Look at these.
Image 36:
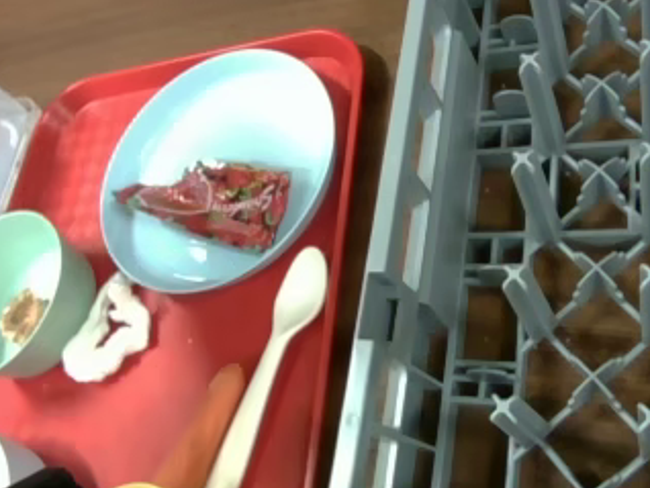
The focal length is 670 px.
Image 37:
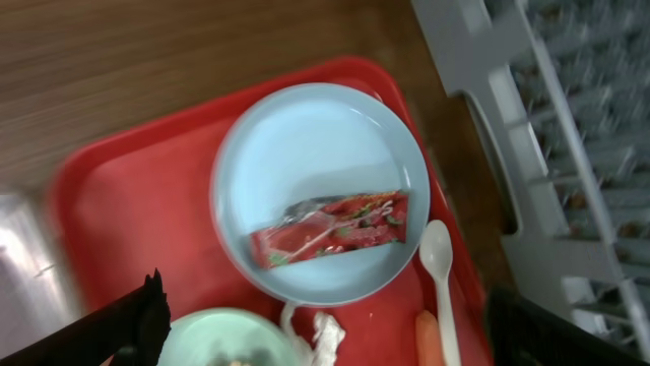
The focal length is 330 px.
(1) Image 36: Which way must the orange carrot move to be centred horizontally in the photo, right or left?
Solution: right
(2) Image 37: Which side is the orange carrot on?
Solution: right
